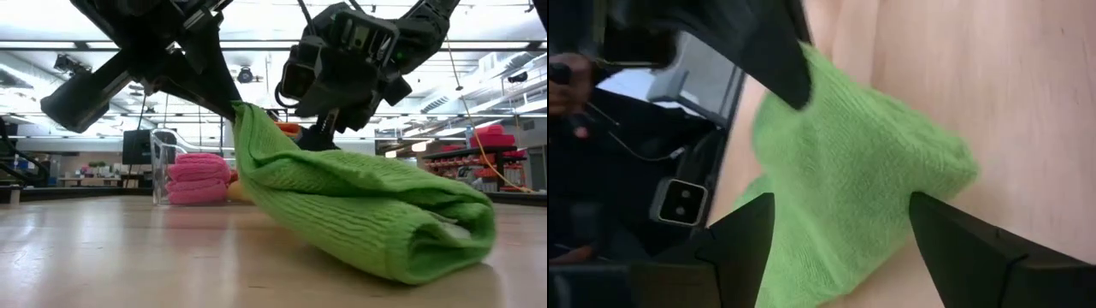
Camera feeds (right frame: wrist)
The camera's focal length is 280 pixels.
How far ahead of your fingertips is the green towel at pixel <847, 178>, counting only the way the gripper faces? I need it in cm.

1.4 centimeters

